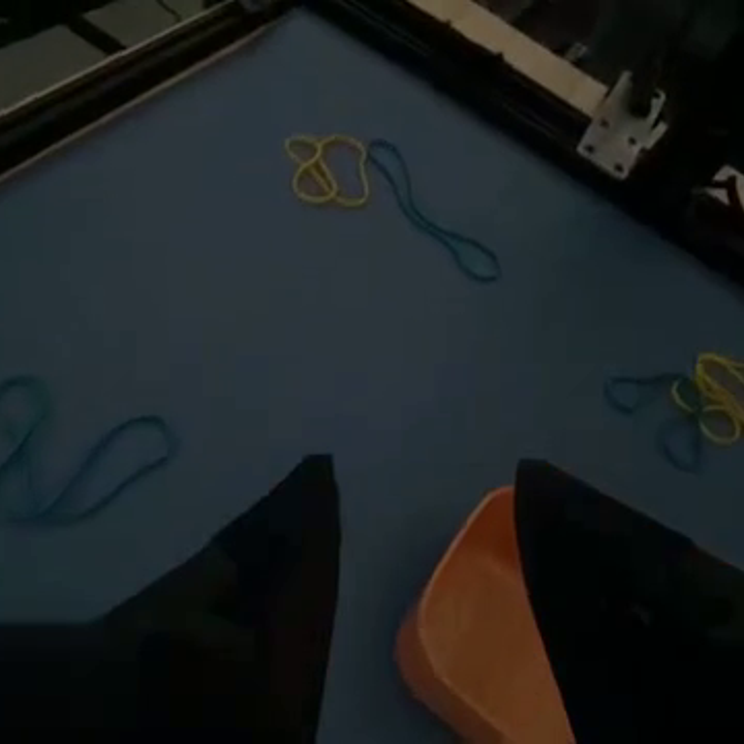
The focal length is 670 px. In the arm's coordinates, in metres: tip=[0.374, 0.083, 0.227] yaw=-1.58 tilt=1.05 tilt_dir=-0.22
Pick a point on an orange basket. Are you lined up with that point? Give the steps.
Orange basket: pixel (482, 618)
Where the gripper would land if lowered straight down: (219, 737)
Error right in the picture ≈ 0.122 m
Error up in the picture ≈ 0.059 m
Picture right, in the arm's axes = (cos(yaw), sin(yaw)) = (cos(-1.58), sin(-1.58)) = (-0.009, -1.000)
Picture up, in the arm's axes = (-sin(yaw), cos(yaw)) = (1.000, -0.009)
Move = error right × picture right + error up × picture up = 0.122 × (-0.009, -1.000) + 0.059 × (1.000, -0.009) = (0.058, -0.123) m
New position = tip + move = (0.374, 0.083) + (0.058, -0.123) = (0.432, -0.040) m
Length of the move = √(0.058² + (-0.123)²) = 0.136 m
Lined up (within 0.02 m)? 0.136 ≥ 0.02, so no
